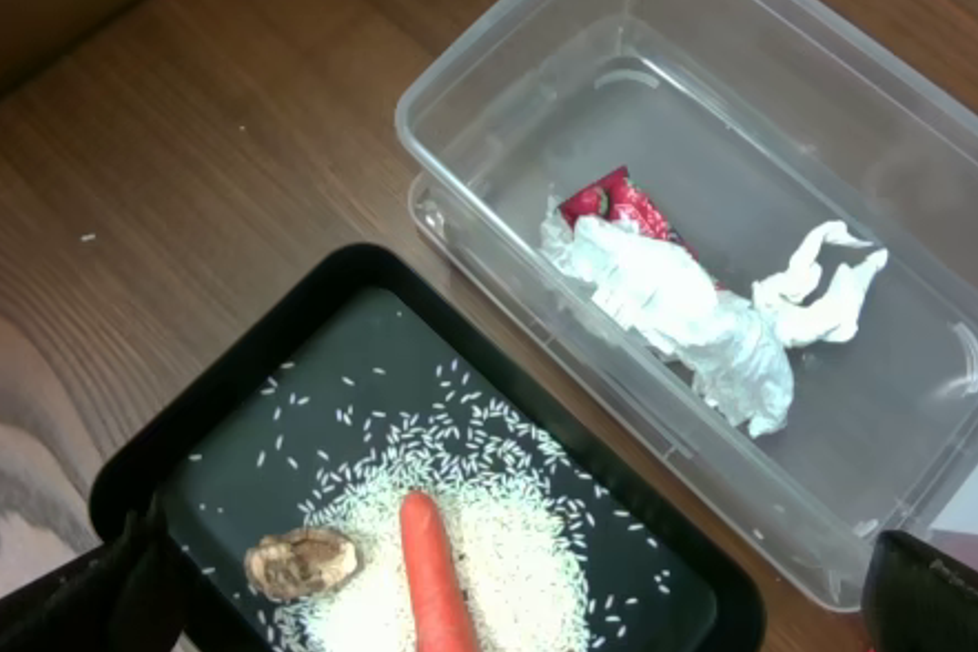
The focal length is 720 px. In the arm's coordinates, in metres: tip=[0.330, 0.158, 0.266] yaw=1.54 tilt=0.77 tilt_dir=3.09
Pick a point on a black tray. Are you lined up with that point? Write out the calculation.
Black tray: at (360, 322)
Going straight down, the gripper lands at: (508, 555)
Offset right in the picture ≈ -0.082 m
Offset up in the picture ≈ 0.120 m
Picture right, in the arm's axes = (cos(yaw), sin(yaw)) = (cos(1.54), sin(1.54)) = (0.031, 1.000)
Picture up, in the arm's axes = (-sin(yaw), cos(yaw)) = (-1.000, 0.031)
Move = offset right * picture right + offset up * picture up = -0.082 * (0.031, 1.000) + 0.120 * (-1.000, 0.031) = (-0.123, -0.078) m
New position = tip + move = (0.330, 0.158) + (-0.123, -0.078) = (0.207, 0.080) m
Distance to move = sqrt((-0.123)^2 + (-0.078)^2) = 0.146 m
Lined up (within 0.02 m)? 0.146 >= 0.02, so no
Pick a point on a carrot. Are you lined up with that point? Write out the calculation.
Carrot: at (429, 579)
Going straight down, the gripper lands at: (508, 555)
Offset right in the picture ≈ -0.037 m
Offset up in the picture ≈ -0.010 m
Picture right, in the arm's axes = (cos(yaw), sin(yaw)) = (cos(1.54), sin(1.54)) = (0.031, 1.000)
Picture up, in the arm's axes = (-sin(yaw), cos(yaw)) = (-1.000, 0.031)
Move = offset right * picture right + offset up * picture up = -0.037 * (0.031, 1.000) + (-0.010) * (-1.000, 0.031) = (0.009, -0.037) m
New position = tip + move = (0.330, 0.158) + (0.009, -0.037) = (0.339, 0.121) m
Distance to move = sqrt(0.009^2 + (-0.037)^2) = 0.038 m
Lined up (within 0.02 m)? 0.038 >= 0.02, so no
